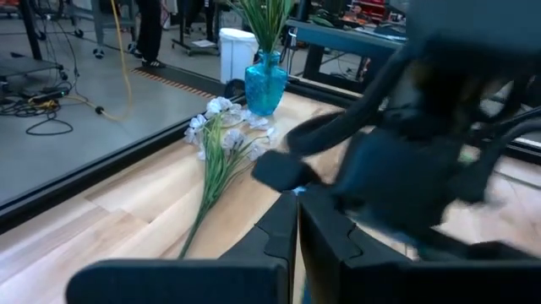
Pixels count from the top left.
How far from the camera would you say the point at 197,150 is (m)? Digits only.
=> 0.43
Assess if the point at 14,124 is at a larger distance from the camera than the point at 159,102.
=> nope
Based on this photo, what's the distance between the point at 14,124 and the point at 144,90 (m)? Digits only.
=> 1.15
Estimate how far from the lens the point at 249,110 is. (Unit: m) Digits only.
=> 0.54
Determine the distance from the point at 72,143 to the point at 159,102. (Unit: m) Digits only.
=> 0.96
